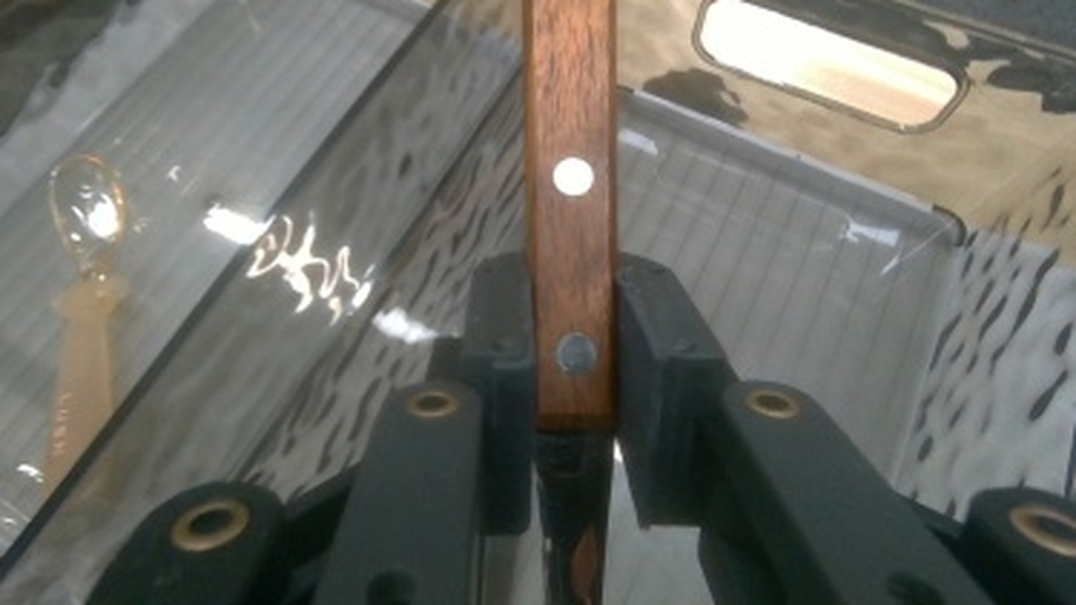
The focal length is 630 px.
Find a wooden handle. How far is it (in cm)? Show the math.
Location: (586, 239)
Opposite edges: (526, 174), (612, 172)
Apparent span = sqrt((612 - 526)**2 + (174 - 172)**2) = 86 px
Real span ~ 1.2 cm
Depth = focal length * real span / apparent span = 630 * 1.2 / 86 = 8.8 cm
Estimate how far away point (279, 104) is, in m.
0.26
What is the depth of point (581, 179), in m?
0.09
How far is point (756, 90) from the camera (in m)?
0.23
